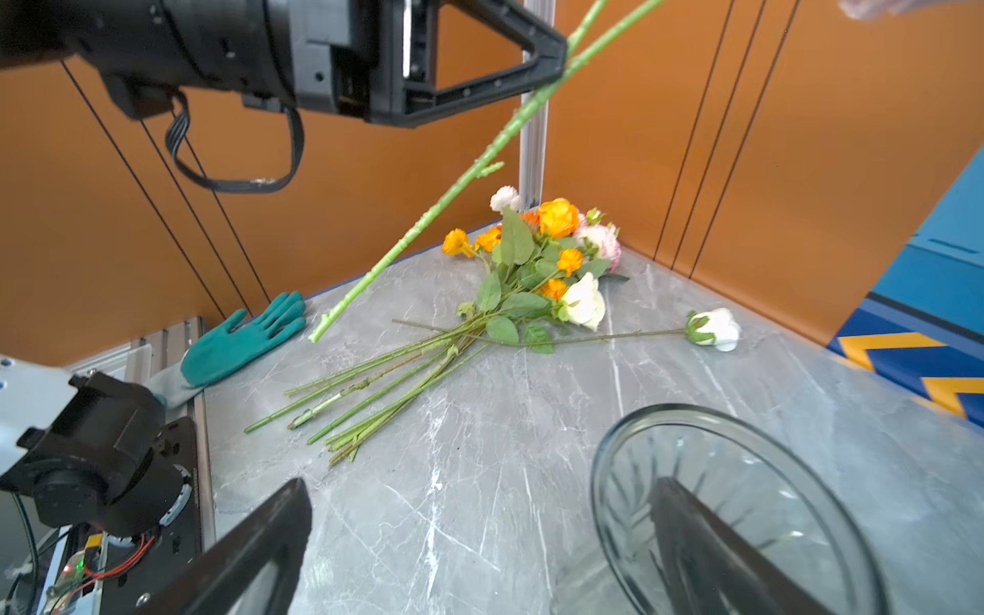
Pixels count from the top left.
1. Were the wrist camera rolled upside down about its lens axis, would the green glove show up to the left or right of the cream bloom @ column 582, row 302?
Right.
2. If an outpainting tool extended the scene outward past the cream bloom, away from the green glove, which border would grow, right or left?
Right.
